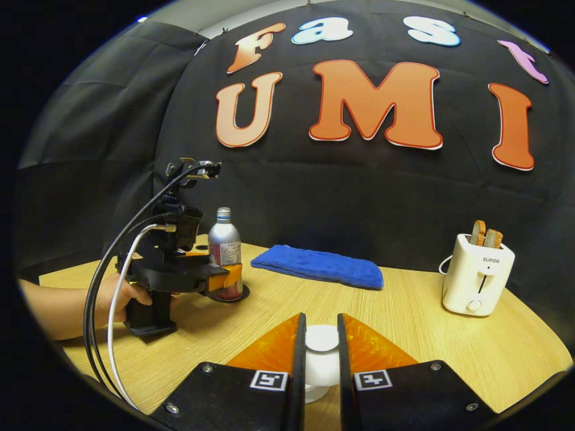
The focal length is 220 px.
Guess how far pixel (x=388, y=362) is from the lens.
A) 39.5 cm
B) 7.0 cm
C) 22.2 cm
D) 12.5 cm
B

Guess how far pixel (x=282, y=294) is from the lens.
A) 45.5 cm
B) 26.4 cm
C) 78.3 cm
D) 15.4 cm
A

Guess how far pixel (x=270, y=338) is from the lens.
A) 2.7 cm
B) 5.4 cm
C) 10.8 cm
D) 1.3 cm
C

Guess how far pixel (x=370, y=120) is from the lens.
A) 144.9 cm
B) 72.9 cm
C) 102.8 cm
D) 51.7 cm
D

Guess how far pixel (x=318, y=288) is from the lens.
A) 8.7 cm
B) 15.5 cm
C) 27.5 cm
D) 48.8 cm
D

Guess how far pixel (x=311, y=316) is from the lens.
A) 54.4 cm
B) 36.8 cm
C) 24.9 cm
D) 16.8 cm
B

